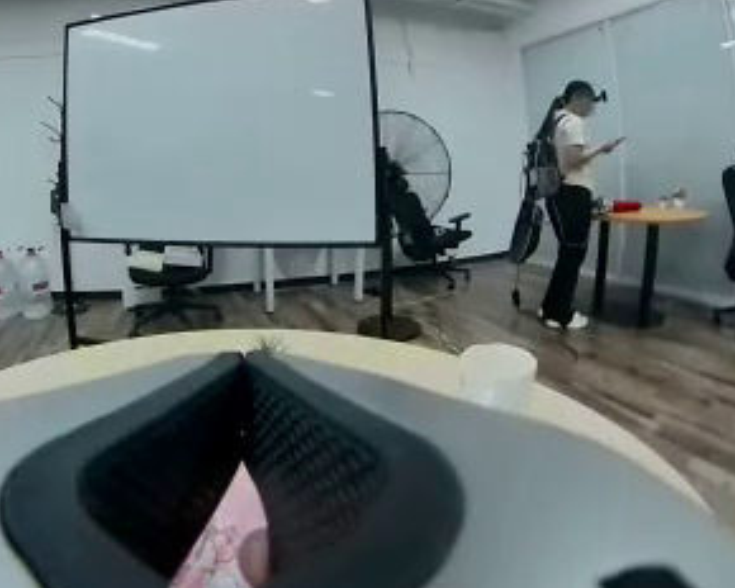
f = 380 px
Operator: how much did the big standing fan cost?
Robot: i can't tell the fan's price from a photo.
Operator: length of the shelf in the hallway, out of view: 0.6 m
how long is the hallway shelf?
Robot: 0.6 m
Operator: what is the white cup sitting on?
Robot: the pale round table in front
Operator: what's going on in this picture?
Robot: it's an office-like room seen past a dark gripper over a round table, with a whiteboard, a big fan, some chairs and a person with a backpack standing and looking at something in their hands.
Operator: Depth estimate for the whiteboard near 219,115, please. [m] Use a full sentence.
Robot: From the lens, the whiteboard near 219,115 is about 1.10 m away.
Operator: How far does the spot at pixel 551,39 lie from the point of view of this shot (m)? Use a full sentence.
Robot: Along the camera's viewing axis, the spot at pixel 551,39 is 3.40 m out.
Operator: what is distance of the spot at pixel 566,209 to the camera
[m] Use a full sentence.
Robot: The photo places the spot at pixel 566,209 at a depth of 2.44 m.
